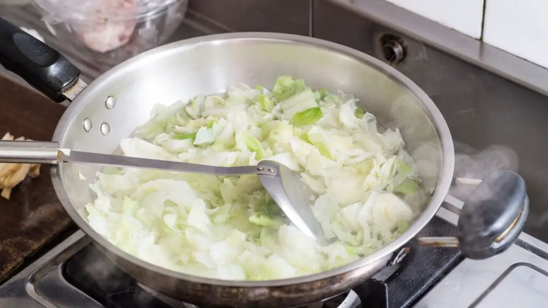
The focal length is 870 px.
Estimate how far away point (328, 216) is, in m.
0.756
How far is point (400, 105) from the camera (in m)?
0.814
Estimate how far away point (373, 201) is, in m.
0.763
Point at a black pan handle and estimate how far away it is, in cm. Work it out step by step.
Position in the image: (489, 217)
Opposite edges: (458, 247), (524, 181)
Apparent size = √((524 - 458)² + (247 - 181)²) = 93 px
Actual size ≈ 7.0 cm
Distance from the camera = focal length × actual size / apparent size = 870 × 7.0 / 93 = 65.5 cm
